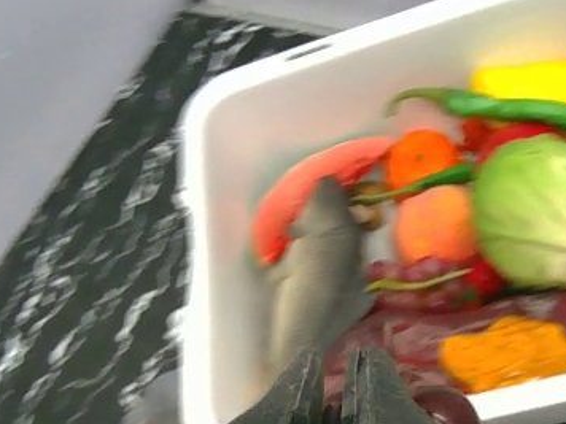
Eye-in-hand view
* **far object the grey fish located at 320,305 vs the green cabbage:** The grey fish
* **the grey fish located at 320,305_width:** 6.8 cm
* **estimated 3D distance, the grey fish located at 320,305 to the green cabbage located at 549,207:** 17.7 cm
